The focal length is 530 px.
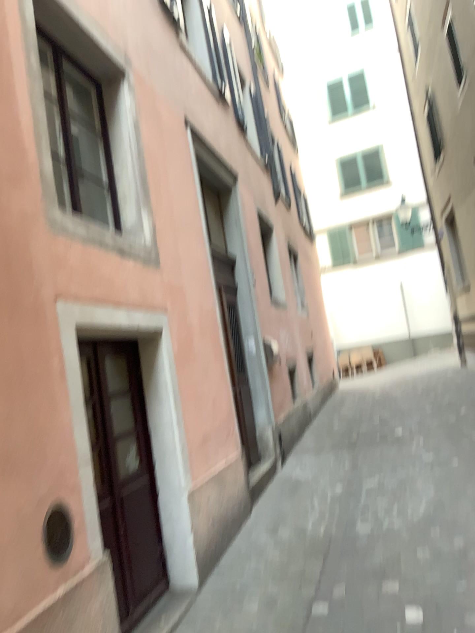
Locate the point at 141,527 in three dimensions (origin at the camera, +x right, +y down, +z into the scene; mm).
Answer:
(-580, 1263, 3160)

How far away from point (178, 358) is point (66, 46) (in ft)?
6.79

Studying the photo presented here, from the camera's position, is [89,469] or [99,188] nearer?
[89,469]

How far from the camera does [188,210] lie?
4477mm

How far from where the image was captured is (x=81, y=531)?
88.7 inches

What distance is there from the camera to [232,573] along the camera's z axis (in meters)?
3.50

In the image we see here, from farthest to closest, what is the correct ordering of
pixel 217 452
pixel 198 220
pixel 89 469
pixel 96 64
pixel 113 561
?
pixel 198 220 → pixel 217 452 → pixel 96 64 → pixel 113 561 → pixel 89 469

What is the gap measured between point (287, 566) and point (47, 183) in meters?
2.81

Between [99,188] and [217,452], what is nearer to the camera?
[99,188]

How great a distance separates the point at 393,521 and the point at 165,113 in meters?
3.73

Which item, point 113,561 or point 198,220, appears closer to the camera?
point 113,561

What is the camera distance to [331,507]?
14.9ft

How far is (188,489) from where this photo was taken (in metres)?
3.41

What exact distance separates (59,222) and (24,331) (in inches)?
25.3

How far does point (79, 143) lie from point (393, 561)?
3534 millimetres

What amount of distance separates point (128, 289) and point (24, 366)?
111cm

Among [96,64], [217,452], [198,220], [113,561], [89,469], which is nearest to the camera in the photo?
[89,469]

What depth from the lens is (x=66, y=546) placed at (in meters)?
2.14

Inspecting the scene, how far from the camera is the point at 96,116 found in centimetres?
384

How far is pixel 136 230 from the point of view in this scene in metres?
3.49

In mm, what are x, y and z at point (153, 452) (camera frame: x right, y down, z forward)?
(-549, 890, 3426)

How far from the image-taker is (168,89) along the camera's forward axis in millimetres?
4816

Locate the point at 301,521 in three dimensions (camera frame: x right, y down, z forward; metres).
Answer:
(0.51, 1.68, 4.30)
